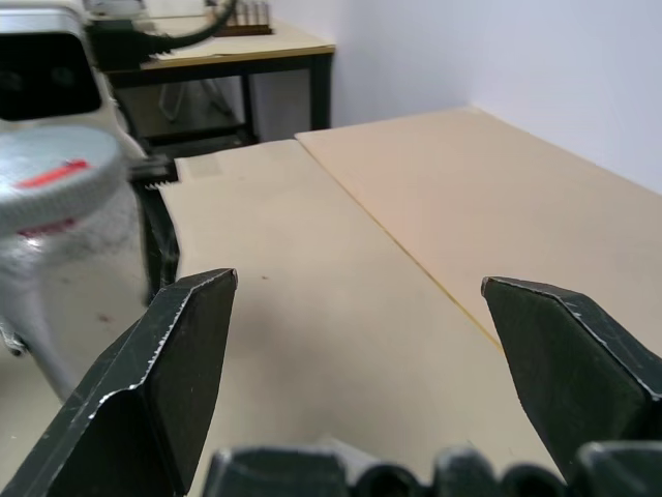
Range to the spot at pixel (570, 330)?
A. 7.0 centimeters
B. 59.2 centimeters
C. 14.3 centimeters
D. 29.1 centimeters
A. 7.0 centimeters
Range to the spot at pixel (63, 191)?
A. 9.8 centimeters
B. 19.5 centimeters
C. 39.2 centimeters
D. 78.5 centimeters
A. 9.8 centimeters
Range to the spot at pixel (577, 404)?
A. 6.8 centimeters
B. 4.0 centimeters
A. 6.8 centimeters
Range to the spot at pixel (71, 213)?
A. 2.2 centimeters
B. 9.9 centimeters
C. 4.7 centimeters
B. 9.9 centimeters
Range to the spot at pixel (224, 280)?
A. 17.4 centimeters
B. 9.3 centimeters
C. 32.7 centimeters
B. 9.3 centimeters
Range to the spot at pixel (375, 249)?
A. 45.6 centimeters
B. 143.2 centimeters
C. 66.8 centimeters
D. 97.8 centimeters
A. 45.6 centimeters
